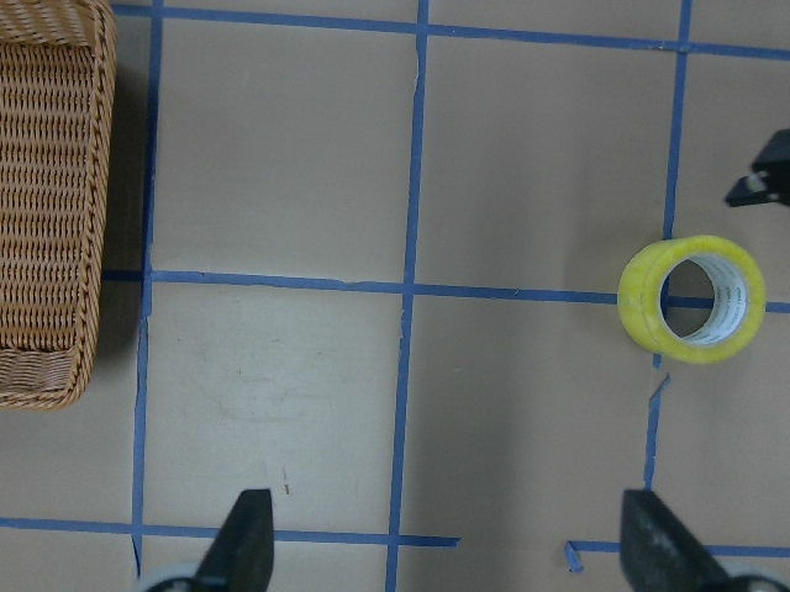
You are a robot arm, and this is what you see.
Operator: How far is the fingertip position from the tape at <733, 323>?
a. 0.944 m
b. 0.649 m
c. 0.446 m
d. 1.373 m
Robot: c.
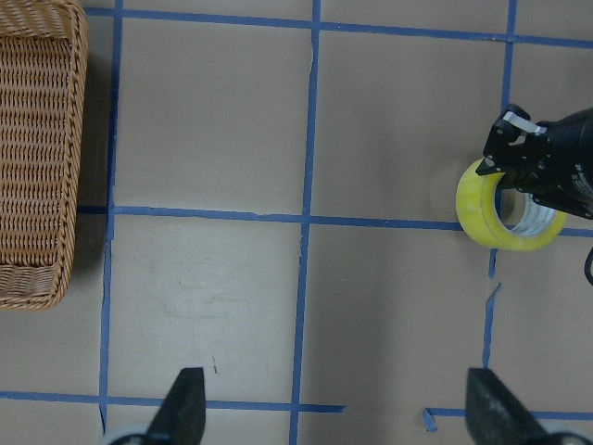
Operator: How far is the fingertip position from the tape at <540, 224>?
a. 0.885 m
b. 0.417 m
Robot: b.
